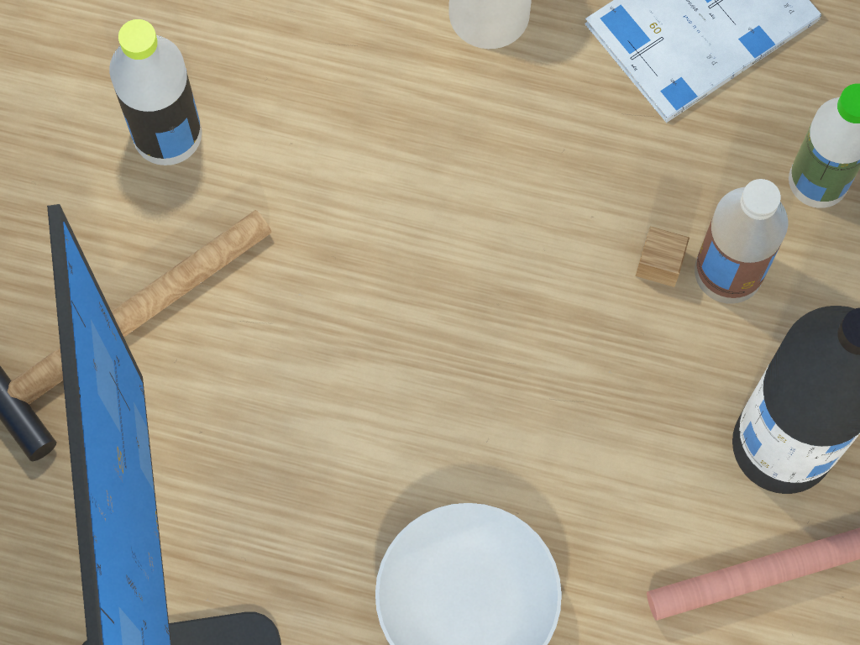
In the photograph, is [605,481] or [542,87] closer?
[605,481]

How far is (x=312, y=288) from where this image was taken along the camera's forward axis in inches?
65.29

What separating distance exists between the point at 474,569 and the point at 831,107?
485 millimetres

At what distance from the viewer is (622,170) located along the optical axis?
1695 millimetres

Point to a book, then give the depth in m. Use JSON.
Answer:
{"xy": [694, 42], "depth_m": 1.725}

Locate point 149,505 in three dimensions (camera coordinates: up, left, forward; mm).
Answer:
(-141, 217, 1459)

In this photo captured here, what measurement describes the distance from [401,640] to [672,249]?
409 mm

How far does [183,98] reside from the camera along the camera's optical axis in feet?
5.26

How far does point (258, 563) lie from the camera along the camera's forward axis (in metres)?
1.58

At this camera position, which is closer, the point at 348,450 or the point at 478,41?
the point at 348,450

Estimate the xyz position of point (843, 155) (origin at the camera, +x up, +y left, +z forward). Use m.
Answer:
(0.139, -0.346, 1.576)

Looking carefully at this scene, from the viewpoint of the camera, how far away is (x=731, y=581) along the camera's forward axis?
155.0 centimetres

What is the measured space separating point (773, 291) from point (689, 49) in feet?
0.79

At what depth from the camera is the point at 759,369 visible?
1.64m

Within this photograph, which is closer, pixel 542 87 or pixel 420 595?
pixel 420 595

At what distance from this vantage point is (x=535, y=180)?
66.61 inches

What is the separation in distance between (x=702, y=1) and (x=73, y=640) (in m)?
0.80

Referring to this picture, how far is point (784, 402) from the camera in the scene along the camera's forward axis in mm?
1413

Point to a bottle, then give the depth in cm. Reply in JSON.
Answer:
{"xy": [154, 95], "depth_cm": 156.8}
